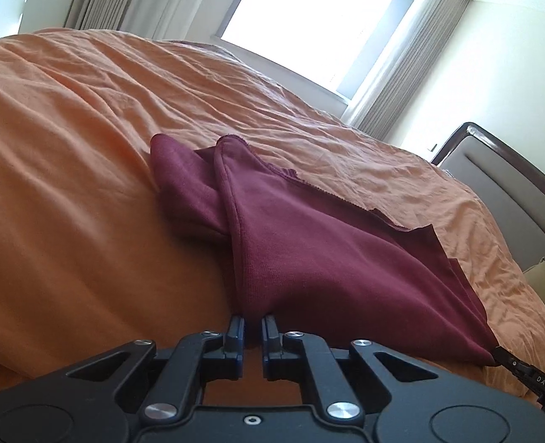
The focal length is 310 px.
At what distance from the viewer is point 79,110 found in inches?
8.64

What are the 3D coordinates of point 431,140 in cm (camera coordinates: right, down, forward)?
(133.9, -69.9, 231.7)

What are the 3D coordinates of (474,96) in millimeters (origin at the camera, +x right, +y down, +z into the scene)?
(1603, -1011, 1931)

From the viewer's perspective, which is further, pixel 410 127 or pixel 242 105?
pixel 410 127

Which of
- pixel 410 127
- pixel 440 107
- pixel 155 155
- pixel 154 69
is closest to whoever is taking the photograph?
pixel 155 155

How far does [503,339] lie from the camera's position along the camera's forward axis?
41.4 centimetres

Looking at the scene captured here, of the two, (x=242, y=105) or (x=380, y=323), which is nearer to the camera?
(x=380, y=323)

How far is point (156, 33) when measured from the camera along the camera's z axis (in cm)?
214.4

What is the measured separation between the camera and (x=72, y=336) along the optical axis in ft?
0.43

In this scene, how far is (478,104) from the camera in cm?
188.5

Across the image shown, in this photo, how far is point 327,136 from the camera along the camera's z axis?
29.47 inches

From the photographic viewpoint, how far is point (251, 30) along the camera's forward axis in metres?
2.83

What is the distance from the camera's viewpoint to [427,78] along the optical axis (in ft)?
8.38

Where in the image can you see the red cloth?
[290, 259]

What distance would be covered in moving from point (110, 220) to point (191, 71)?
20.11 inches

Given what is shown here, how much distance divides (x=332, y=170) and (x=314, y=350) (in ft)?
1.54

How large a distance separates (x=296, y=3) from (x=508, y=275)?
10.871ft

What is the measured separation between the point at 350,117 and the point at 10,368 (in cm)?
306.7
